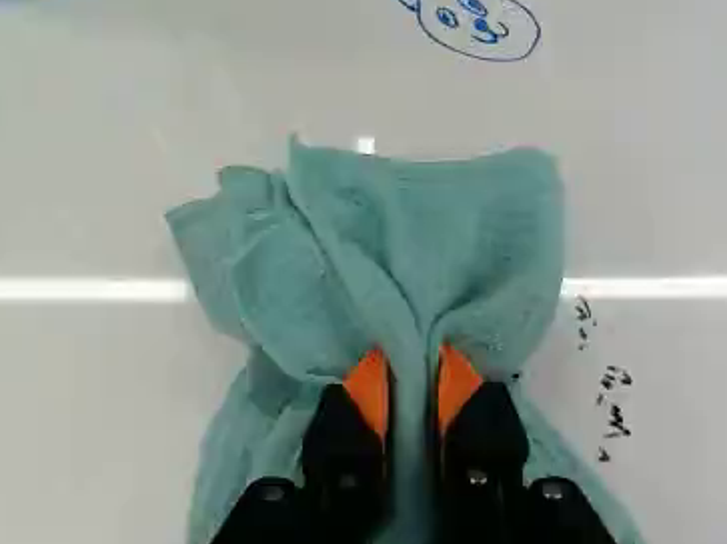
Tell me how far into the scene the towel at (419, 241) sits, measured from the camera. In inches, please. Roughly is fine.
Approximately 7 in

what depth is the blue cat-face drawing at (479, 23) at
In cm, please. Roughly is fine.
Approximately 31 cm

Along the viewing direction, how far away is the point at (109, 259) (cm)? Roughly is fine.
Approximately 26 cm

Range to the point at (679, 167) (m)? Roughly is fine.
Approximately 0.25 m

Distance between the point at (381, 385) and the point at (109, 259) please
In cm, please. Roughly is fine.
Approximately 18 cm

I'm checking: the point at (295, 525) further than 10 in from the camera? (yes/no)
No

